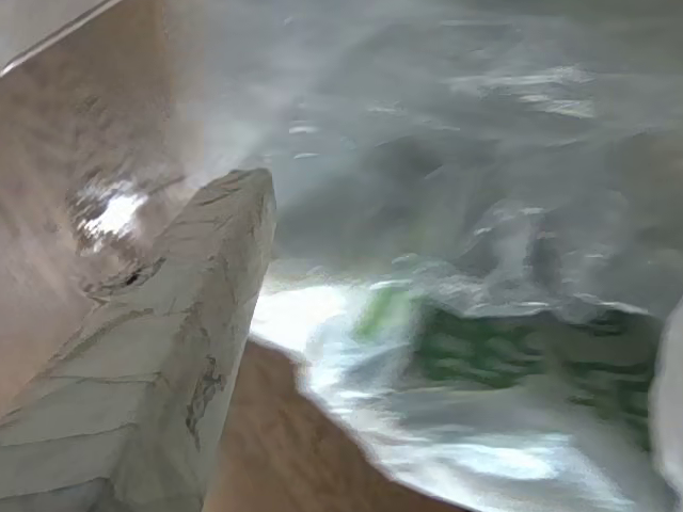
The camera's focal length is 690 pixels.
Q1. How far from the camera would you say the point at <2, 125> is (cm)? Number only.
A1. 62.6

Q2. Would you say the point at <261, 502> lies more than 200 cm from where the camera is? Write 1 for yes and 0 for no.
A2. 0

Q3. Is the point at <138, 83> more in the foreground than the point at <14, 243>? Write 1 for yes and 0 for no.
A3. 1

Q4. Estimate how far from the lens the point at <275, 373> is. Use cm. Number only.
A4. 63.6

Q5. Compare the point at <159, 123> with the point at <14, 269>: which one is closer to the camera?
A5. point at <159, 123>

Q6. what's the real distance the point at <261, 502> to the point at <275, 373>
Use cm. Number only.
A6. 19.0

